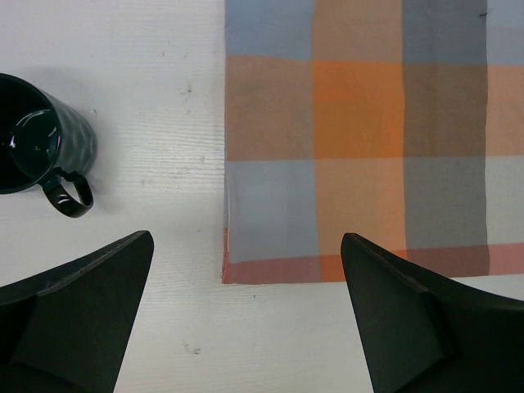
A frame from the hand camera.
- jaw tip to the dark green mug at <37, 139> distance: 27.2 cm
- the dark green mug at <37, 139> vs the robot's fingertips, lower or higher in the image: higher
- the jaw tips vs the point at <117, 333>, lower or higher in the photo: higher
